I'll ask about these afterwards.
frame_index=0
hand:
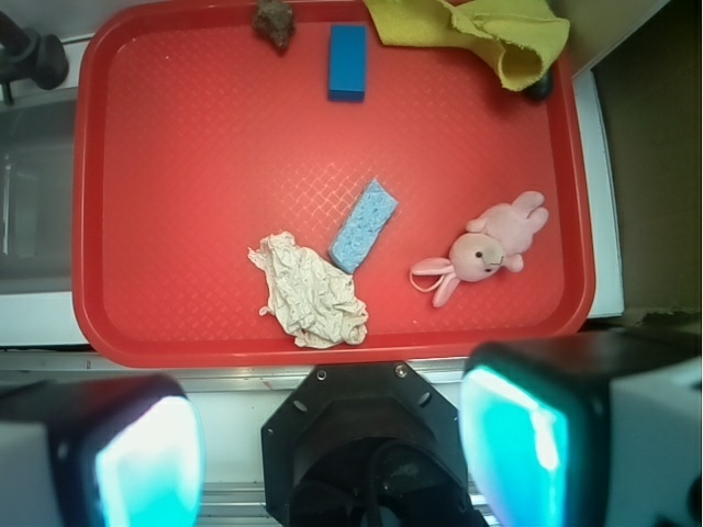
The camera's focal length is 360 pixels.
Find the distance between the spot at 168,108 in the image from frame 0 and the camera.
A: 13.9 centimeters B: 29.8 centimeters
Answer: B
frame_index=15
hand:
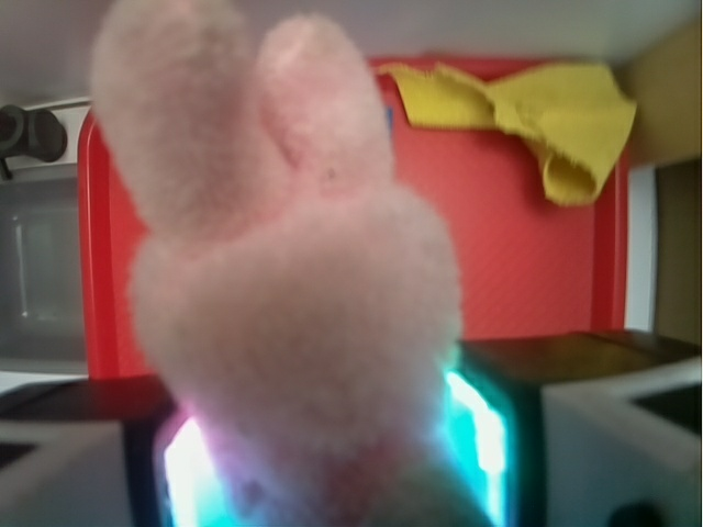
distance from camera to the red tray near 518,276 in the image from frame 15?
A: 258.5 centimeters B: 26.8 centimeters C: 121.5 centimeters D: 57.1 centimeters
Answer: B
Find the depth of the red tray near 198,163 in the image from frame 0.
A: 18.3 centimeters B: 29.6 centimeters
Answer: B
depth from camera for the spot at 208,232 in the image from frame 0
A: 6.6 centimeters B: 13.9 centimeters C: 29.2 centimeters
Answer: C
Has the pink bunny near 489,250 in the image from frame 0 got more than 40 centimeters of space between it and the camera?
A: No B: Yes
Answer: A
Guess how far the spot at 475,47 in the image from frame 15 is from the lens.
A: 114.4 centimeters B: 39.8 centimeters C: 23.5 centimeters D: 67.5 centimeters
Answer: C
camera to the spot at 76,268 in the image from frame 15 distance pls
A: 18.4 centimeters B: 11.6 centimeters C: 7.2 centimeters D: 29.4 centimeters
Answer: D
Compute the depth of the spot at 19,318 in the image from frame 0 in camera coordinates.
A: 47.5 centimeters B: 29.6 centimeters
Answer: B
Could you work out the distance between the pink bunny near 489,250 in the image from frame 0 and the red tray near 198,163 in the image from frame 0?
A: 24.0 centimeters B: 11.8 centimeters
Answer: A
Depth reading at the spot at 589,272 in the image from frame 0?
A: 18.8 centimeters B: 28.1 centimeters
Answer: B
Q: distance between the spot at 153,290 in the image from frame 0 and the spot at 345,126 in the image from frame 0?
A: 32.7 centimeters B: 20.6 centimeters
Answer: B
